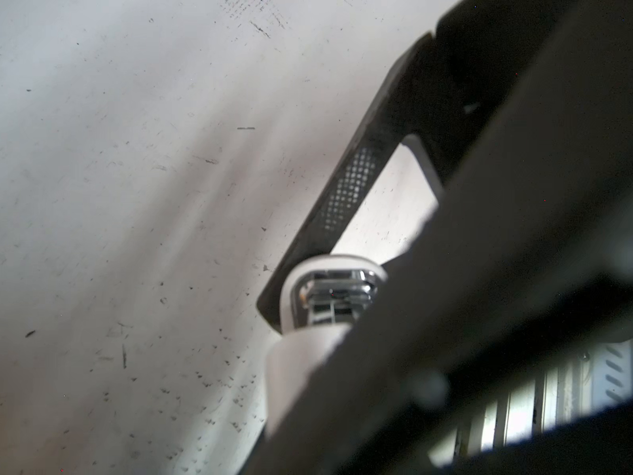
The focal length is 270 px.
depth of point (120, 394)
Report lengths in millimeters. 150 millimeters, roughly.
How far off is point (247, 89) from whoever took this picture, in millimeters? I'd estimate 214 millimeters.
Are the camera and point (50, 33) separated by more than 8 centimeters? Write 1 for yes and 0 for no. 1
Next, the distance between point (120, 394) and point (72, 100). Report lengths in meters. About 0.176 meters, straight-line.
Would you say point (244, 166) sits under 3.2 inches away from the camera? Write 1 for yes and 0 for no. 0
